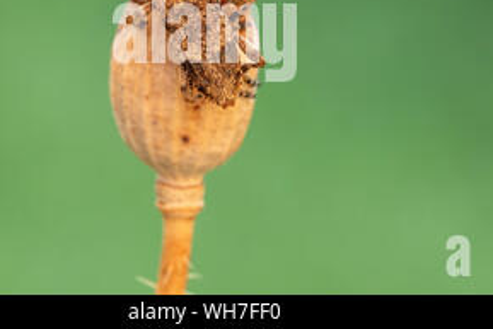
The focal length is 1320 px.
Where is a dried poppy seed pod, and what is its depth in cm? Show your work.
Pixel: (174, 147)
Endpoints: (127, 24), (185, 290)
Size in pixels = sqrt((185 - 127)^2 + (290 - 24)^2) = 272 px
Actual size ≈ 2.1 cm
Distance from the camera = focal length * actual size / size in pixels = 1320 * 2.1 / 272 = 10.2 cm
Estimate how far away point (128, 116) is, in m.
0.10
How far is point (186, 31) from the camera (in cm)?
9.7
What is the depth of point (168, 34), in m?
0.10
